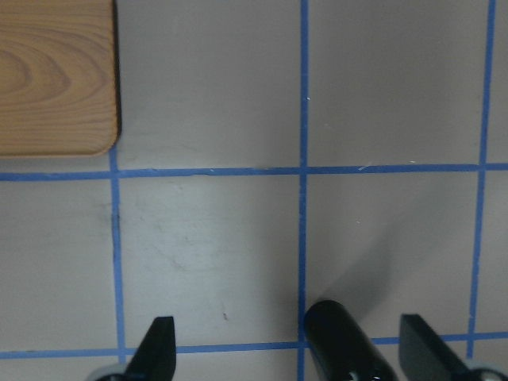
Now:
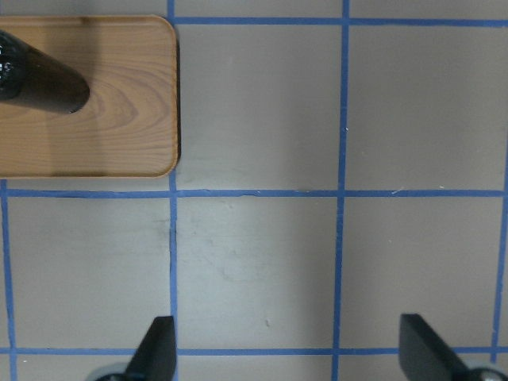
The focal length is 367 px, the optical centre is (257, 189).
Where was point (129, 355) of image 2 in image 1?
[71, 358]
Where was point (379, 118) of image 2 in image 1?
[343, 86]
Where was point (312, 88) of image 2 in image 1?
[268, 53]
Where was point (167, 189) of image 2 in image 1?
[108, 169]
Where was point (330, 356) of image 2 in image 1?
[296, 350]
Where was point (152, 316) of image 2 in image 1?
[96, 313]
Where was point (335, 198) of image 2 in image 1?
[297, 176]
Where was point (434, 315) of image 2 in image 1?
[407, 302]
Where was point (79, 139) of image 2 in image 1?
[4, 113]
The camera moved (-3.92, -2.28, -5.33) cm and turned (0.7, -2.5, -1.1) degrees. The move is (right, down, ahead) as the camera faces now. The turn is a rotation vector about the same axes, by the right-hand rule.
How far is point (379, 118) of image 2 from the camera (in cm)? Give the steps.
Same point in image 1: (343, 86)
Lens distortion: small
Corrected for the turn = (343, 86) rotated by (-0.7, 2.5, 1.1) degrees = (362, 92)
Parallax in y = 92 - 118 = -26 px
Pixels from centre = 92 - 189 = -97 px
Depth = (focal length * move down - pixels from centre * move ahead) / parallax = (367 * (-2.28) - (-97) * (-5.33)) / (-26) = (-836.76 - 517.01) / (-26) = -1353.77 / (-26) = 52.1 cm
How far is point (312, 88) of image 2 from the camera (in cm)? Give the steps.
Same point in image 1: (268, 53)
Lens distortion: small
Corrected for the turn = (268, 53) rotated by (-0.7, 2.5, 1.1) degrees = (287, 58)
Parallax in y = 58 - 88 = -30 px
Pixels from centre = 58 - 189 = -131 px
Depth = (focal length * move down - pixels from centre * move ahead) / parallax = (367 * (-2.28) - (-131) * (-5.33)) / (-30) = (-836.76 - 698.23) / (-30) = -1534.99 / (-30) = 51.2 cm
